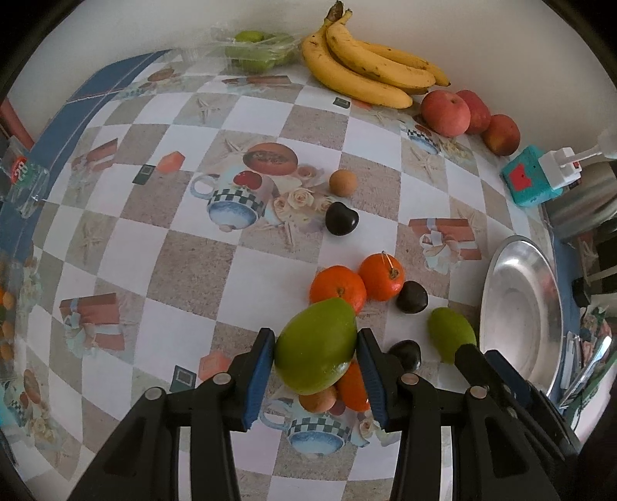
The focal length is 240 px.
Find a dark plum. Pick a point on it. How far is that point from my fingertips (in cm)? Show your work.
Where the fingertips would meet: pixel (312, 333), depth ≈ 13.1 cm
Dark plum: pixel (412, 296), depth ≈ 18.0 cm
Ahead = object depth - fingertip depth = 18.0 - 13.1 = 4.9 cm
Right of the fingertips ≈ 8.1 cm
Down from the fingertips ≈ -1.5 cm
Total distance = √(ahead² + right² + down²) = √(4.9² + 8.1² + (-1.5)²) = 9.6 cm
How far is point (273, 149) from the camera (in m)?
0.21
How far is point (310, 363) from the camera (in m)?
0.10
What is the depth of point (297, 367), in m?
0.10
